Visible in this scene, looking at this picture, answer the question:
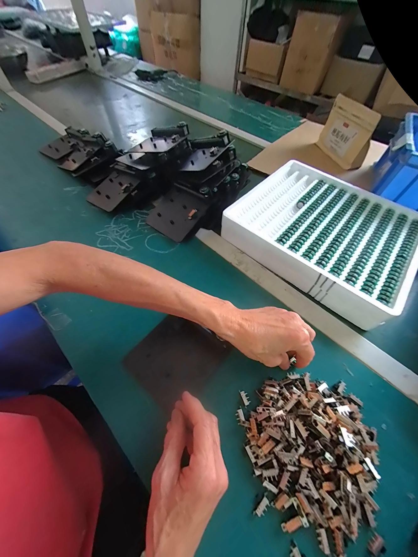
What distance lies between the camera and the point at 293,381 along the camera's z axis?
0.273m

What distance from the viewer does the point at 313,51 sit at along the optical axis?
4.367 feet

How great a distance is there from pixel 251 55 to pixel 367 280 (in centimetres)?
222.2

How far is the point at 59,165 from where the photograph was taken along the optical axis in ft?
1.830

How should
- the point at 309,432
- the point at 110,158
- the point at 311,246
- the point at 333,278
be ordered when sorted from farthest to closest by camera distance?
the point at 110,158 → the point at 311,246 → the point at 333,278 → the point at 309,432

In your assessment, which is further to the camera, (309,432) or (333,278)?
(333,278)

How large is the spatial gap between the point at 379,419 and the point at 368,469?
0.216ft

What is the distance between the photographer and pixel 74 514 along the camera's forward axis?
0.903 ft

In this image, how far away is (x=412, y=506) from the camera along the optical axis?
213mm

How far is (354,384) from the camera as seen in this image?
27.8 centimetres

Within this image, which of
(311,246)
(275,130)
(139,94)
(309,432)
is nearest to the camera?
(309,432)

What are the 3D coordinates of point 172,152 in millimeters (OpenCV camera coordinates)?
(-83, -290, 461)

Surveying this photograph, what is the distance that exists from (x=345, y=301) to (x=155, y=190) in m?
0.447

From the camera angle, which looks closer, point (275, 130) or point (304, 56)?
point (275, 130)

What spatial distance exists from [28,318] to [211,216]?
0.391 metres

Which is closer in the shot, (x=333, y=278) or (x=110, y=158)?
(x=333, y=278)

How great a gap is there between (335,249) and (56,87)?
150.5 centimetres

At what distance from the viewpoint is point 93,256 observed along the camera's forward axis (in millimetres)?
219

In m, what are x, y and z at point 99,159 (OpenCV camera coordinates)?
(-0.283, -0.308, 0.518)

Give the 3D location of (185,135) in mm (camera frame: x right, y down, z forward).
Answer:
(-55, -343, 480)

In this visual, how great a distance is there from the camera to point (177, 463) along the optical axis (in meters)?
0.195

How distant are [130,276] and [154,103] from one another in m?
1.044

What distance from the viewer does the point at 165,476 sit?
0.185 metres
